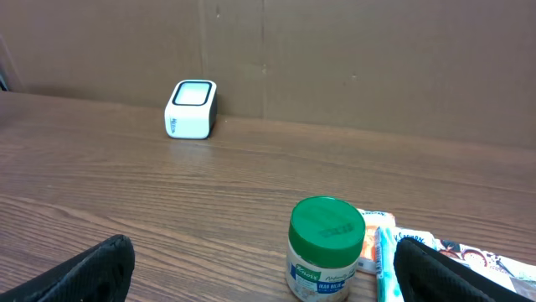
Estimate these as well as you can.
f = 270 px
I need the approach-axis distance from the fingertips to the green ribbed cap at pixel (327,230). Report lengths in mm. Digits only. 108
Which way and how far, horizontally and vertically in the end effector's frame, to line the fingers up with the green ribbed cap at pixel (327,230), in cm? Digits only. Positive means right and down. 5.1, 8.5
